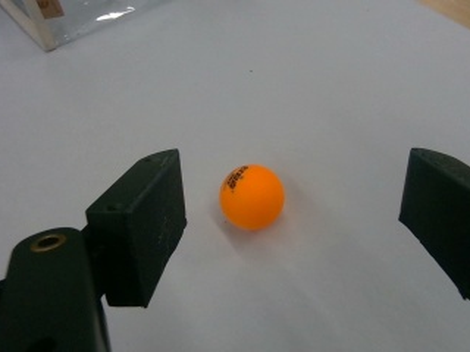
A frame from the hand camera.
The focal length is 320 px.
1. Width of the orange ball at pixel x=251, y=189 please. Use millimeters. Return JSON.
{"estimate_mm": 37}
